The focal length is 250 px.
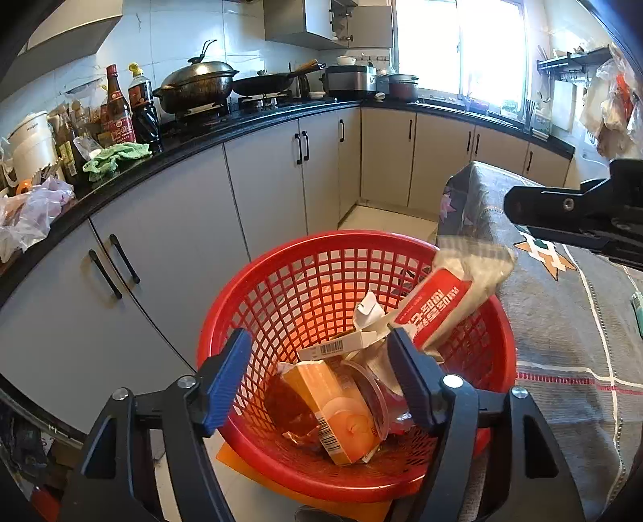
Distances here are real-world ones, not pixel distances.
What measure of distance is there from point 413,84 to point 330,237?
1835 millimetres

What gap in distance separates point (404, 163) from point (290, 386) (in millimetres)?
1571

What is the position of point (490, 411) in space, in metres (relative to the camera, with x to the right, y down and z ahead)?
(0.055, 0.047, 0.056)

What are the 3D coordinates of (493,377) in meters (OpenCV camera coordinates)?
(0.106, 0.068, 0.112)

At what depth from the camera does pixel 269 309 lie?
8.71 inches

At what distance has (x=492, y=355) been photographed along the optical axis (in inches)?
4.94

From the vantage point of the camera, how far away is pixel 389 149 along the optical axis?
4.672 ft

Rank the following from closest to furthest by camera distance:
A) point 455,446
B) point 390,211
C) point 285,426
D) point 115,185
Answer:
point 455,446 < point 285,426 < point 115,185 < point 390,211

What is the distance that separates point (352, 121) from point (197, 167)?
108.5cm

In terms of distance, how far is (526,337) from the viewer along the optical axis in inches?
4.93

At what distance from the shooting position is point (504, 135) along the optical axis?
39.09 inches

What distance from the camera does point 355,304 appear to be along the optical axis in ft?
0.834

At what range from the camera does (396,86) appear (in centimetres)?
137.4

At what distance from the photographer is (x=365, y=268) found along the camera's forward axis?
0.762 feet

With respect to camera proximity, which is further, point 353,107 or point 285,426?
point 353,107

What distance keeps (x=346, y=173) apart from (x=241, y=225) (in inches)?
35.30

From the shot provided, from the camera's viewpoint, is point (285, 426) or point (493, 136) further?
point (493, 136)

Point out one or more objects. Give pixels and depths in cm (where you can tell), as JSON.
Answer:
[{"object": "white barcoded box", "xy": [333, 347], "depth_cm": 19.9}, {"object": "dark red snack packet", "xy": [289, 406], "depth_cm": 18.5}, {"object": "orange carton", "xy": [341, 418], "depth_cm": 18.1}, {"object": "red-and-white packet", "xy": [437, 305], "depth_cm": 14.8}, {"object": "grey star-patterned cloth", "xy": [562, 341]}, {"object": "red mesh basket", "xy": [225, 305]}]
